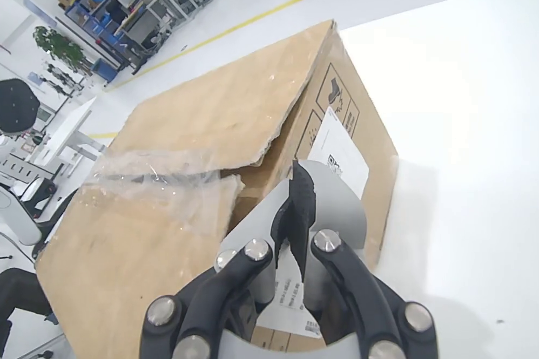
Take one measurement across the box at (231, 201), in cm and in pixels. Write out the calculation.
Real size ≈ 30.7 cm
Opposite edges: (58, 317), (374, 107)
Size in the image = √((374 − 58)² + (317 − 107)²) = 379 px
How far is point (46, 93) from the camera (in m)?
5.152
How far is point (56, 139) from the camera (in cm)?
178.0
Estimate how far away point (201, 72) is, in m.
2.621
